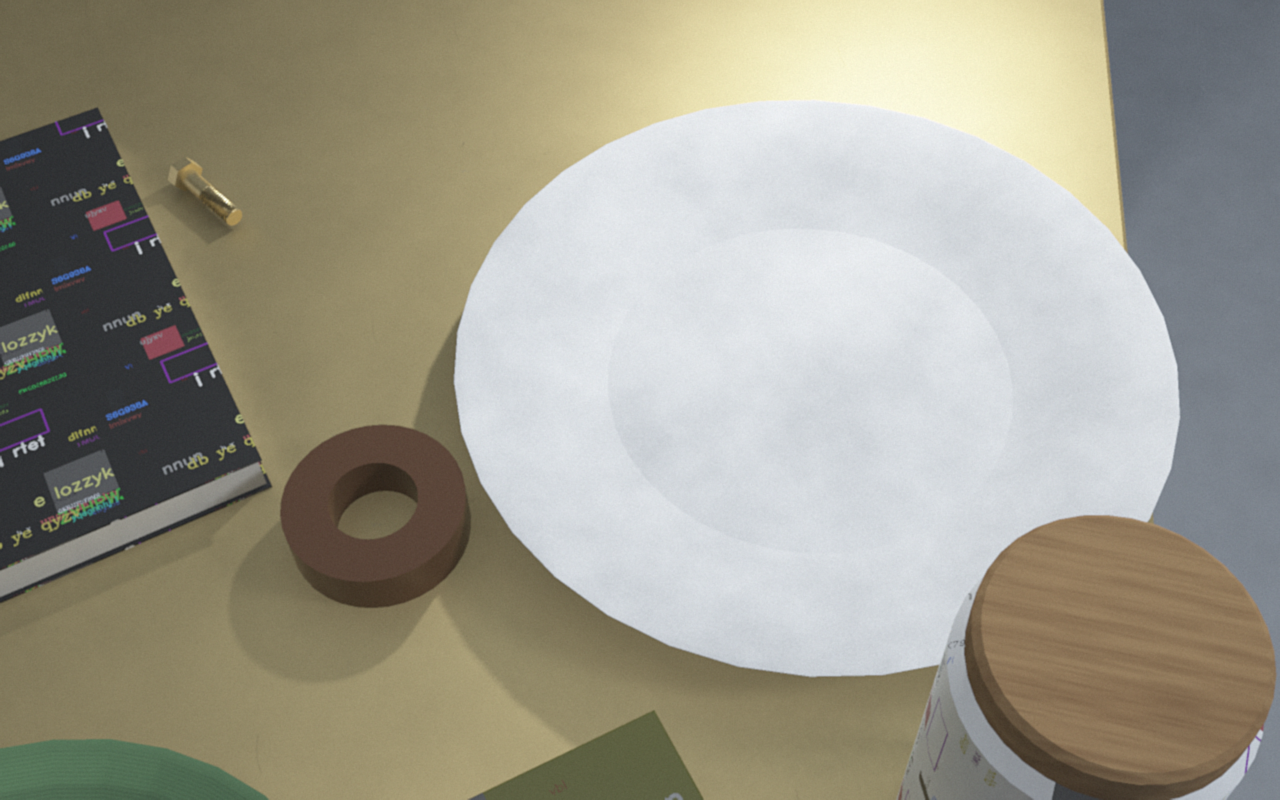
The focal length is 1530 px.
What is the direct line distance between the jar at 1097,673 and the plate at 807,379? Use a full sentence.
The distance from the jar at 1097,673 to the plate at 807,379 is 25.1 centimetres.
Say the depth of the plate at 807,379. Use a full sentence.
The plate at 807,379 appears at a camera distance of 58.9 centimetres.
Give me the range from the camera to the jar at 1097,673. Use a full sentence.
The estimated depth of the jar at 1097,673 from the camera is 35.2 centimetres.
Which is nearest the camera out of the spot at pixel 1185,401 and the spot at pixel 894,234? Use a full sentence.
Comparing the spot at pixel 1185,401 with the spot at pixel 894,234, the nearer to the camera is the spot at pixel 894,234.
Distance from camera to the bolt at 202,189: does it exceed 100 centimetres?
No
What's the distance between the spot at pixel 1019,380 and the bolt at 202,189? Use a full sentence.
The Euclidean distance from the spot at pixel 1019,380 to the bolt at 202,189 measures 34.5 centimetres.
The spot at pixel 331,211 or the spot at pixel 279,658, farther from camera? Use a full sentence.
Ranking the spot at pixel 331,211 and the spot at pixel 279,658 by depth, the farther comes out as the spot at pixel 331,211.
